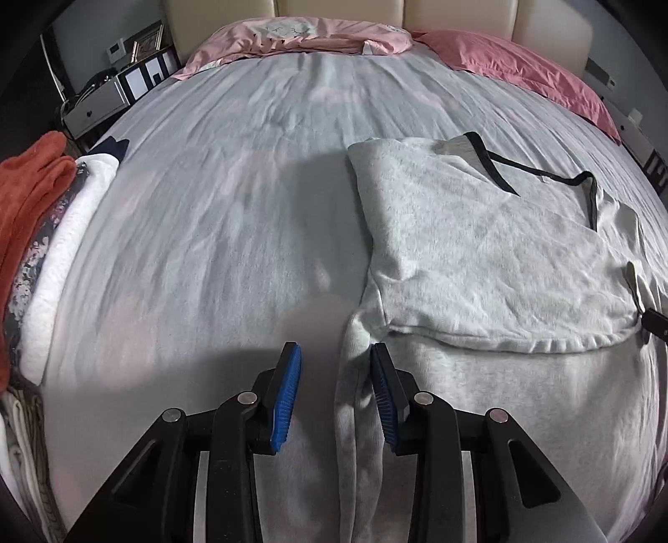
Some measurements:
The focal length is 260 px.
Tell which is farther away: pixel <271, 77> or pixel <292, 232>. Tell me briefly. Answer: Pixel <271, 77>, by depth.
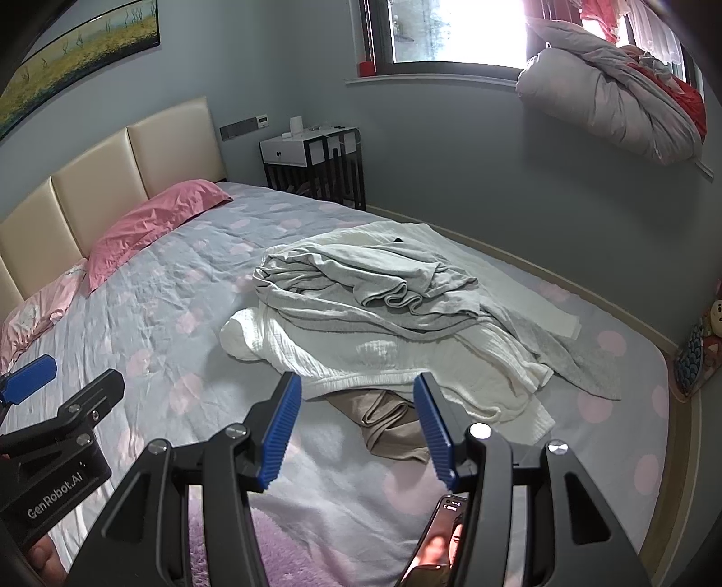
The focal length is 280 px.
Tell which is farther away: pixel <199, 351> or pixel <493, 240>. Tell me briefly. Answer: Pixel <493, 240>, by depth.
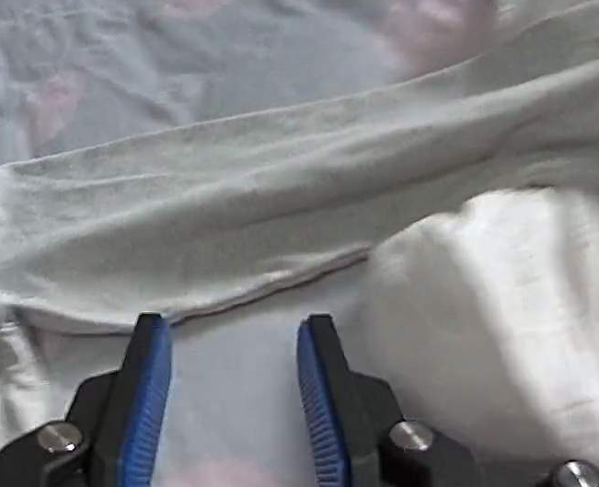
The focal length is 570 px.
Tell which is farther away: pixel <529, 407> or pixel <196, 314>. Tell me briefly. Answer: Pixel <196, 314>, by depth.
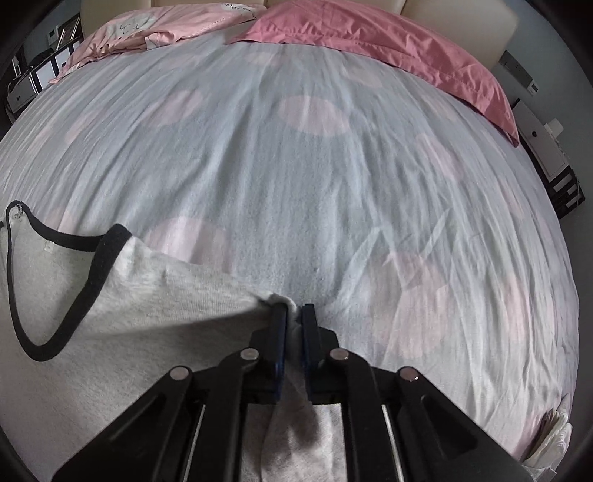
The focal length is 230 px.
Tell which is farther away: pixel <166, 77> or pixel <169, 274>. Tell me briefly. Answer: Pixel <166, 77>, by depth.
